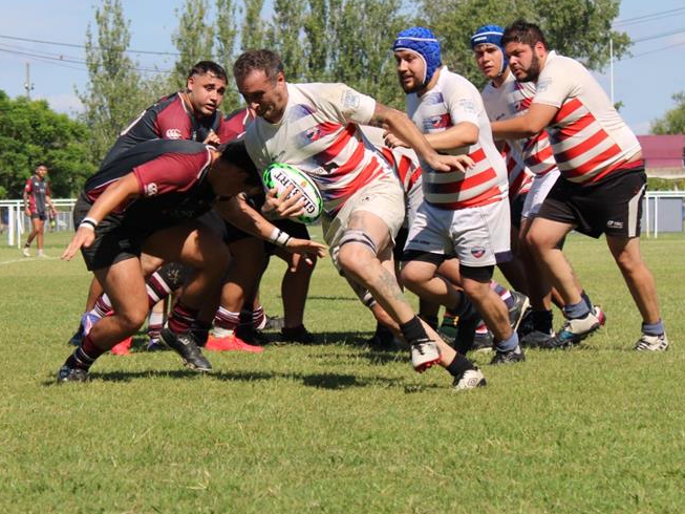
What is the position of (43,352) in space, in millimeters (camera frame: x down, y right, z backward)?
(688, -2126, -10527)

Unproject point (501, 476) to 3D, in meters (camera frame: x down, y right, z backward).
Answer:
(0.80, 0.58, -5.55)

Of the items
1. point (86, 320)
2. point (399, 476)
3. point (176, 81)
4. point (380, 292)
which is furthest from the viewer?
point (176, 81)

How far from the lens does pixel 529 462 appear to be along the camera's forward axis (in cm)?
585

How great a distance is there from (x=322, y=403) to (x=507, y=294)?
249cm

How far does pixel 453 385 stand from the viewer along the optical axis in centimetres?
812

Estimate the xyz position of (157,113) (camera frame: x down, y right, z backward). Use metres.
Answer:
(-0.99, -1.28, -10.29)

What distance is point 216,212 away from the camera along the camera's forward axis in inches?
372

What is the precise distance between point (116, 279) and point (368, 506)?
11.8 feet

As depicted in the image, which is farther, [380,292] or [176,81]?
[176,81]

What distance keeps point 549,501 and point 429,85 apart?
4.40 metres

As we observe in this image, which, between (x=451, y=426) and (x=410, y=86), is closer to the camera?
(x=451, y=426)

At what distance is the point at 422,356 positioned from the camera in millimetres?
7941

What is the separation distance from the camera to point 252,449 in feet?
20.1

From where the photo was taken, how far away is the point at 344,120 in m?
8.32

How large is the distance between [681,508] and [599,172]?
558 centimetres

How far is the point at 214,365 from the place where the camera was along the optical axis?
9671 millimetres

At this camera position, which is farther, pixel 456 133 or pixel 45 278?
pixel 45 278

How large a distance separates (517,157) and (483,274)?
269 cm

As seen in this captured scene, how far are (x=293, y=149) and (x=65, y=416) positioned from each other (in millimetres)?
2047

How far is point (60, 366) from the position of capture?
31.3 feet

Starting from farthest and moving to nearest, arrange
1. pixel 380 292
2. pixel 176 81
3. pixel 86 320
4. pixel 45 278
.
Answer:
pixel 176 81 → pixel 45 278 → pixel 86 320 → pixel 380 292

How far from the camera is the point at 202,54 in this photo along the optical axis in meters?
56.0
